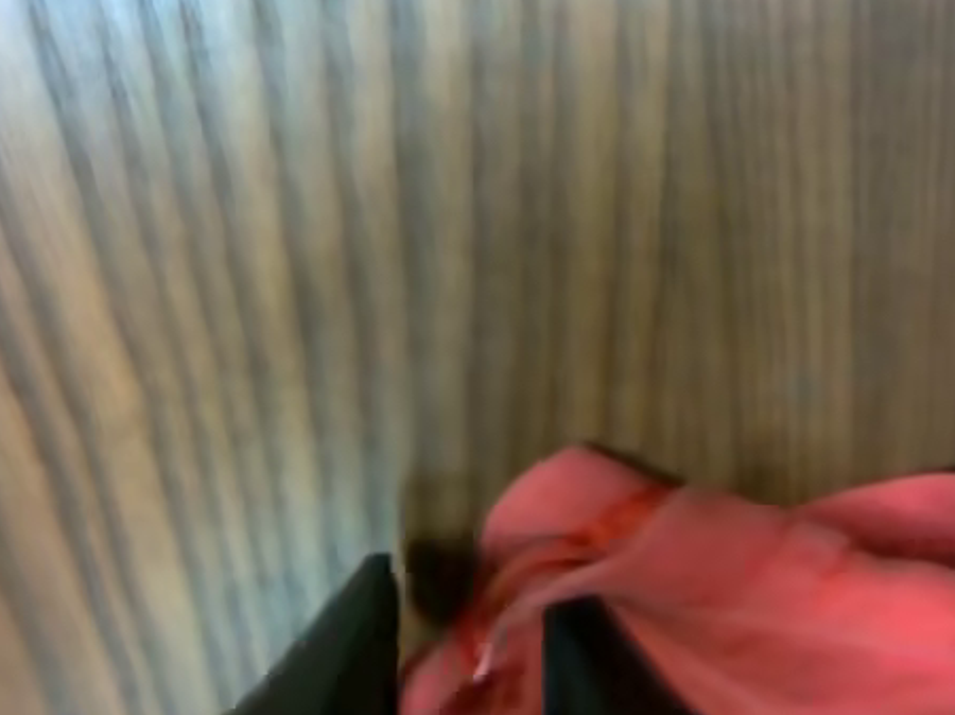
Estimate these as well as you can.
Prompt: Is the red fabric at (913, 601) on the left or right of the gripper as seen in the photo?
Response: Right for the red fabric.

